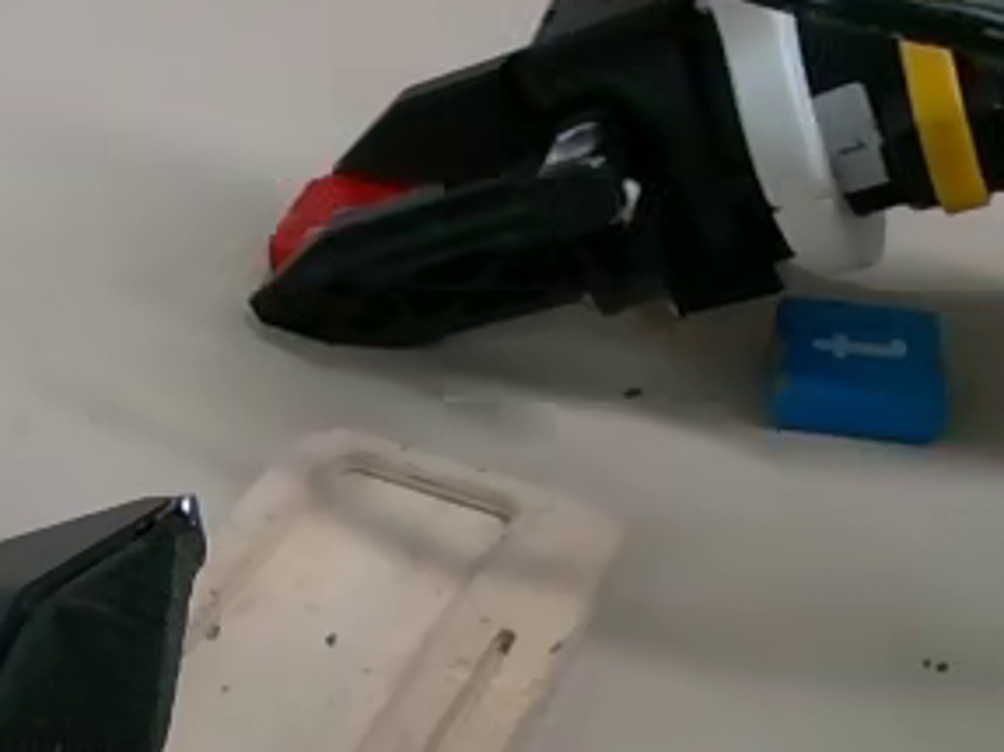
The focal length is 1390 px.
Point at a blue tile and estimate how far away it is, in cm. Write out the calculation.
Position in the image: (855, 372)
Endpoints: (777, 360), (947, 379)
Apparent span = √((947 - 777)² + (379 - 360)²) = 171 px
Real span ≈ 3.1 cm
Distance from the camera = focal length · real span / apparent span = 1390 · 3.1 / 171 = 25.2 cm
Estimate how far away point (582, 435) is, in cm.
24.6
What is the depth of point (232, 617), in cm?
20.9
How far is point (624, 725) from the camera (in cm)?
19.7
